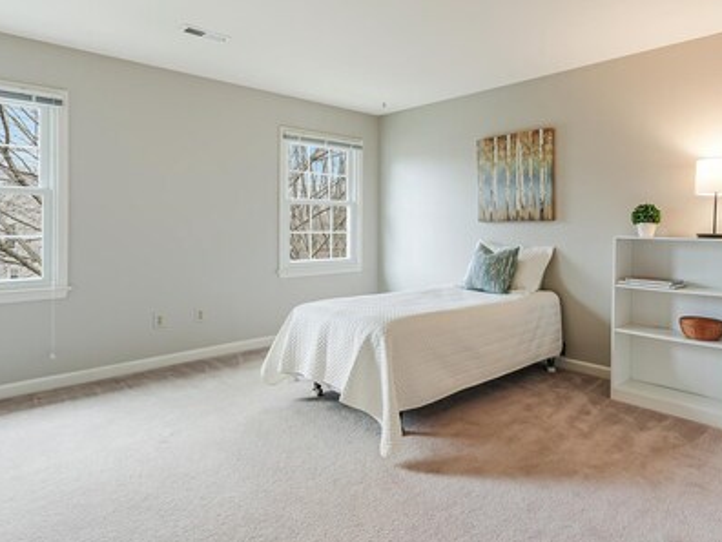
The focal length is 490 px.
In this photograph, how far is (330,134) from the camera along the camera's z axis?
5.11m

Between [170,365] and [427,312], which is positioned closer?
[427,312]

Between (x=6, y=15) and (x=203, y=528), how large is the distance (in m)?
3.20

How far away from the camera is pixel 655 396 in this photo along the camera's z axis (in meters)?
2.99

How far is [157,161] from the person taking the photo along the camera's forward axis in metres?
4.14

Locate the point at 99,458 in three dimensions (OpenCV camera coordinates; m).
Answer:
(-1.28, 0.93, 2.72)

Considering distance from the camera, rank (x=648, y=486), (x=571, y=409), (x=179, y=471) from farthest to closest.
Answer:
(x=571, y=409) > (x=179, y=471) > (x=648, y=486)

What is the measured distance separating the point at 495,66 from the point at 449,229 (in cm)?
161

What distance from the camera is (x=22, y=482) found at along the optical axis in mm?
2515

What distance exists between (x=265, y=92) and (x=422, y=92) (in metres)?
1.47

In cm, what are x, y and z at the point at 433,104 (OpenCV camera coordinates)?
(75, -168, 484)

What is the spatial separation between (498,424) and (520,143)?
238 centimetres

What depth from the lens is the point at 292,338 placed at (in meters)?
3.35

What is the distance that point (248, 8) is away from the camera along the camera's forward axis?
9.50ft

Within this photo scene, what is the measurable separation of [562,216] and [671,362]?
1357 millimetres

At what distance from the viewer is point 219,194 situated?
4490mm

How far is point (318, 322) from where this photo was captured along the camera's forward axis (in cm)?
317

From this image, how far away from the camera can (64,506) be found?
7.52 ft

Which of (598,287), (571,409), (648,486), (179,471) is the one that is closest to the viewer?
(648,486)

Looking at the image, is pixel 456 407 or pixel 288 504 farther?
pixel 456 407

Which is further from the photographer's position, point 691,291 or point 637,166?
point 637,166

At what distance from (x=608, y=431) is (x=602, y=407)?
370mm

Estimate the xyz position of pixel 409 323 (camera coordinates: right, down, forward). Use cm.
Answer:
(30, 30, 284)
